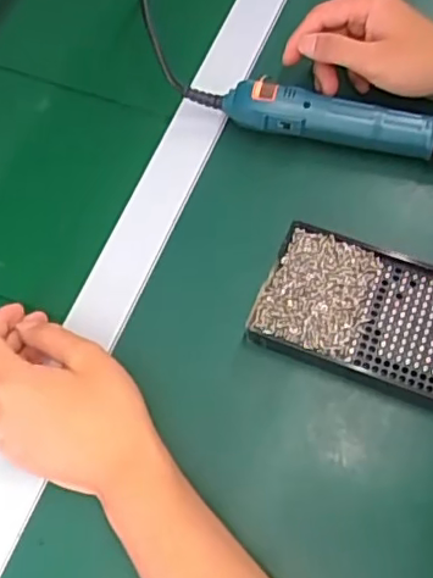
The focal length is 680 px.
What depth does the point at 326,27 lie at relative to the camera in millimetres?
501

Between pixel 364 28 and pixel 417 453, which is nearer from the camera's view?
pixel 417 453

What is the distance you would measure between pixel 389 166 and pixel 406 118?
0.125 ft

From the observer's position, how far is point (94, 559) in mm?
427

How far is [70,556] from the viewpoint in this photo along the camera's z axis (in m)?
0.426

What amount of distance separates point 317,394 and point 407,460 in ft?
0.230

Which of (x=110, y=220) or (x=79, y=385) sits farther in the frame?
(x=110, y=220)

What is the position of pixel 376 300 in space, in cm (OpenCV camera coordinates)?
(10.8, 0.8, 45.2)

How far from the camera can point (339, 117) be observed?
493 millimetres

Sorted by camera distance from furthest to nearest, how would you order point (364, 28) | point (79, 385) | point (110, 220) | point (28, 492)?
point (110, 220) > point (364, 28) > point (28, 492) > point (79, 385)

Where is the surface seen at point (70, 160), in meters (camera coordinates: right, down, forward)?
(-0.120, -0.106, 0.554)

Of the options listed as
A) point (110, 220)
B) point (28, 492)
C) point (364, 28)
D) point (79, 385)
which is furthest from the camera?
point (110, 220)

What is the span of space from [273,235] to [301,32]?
0.519 feet

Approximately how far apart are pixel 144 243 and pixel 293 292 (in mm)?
119

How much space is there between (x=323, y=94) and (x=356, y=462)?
275 millimetres

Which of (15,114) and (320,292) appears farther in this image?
(15,114)

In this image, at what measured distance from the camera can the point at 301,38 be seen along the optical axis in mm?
506

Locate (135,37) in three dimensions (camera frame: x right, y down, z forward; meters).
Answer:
(-0.070, -0.219, 0.581)

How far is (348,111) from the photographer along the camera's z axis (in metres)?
0.493

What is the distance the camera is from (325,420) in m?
0.440

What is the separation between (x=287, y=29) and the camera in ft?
1.888

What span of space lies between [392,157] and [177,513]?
0.301 m

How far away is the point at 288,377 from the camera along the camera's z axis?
45.3 centimetres
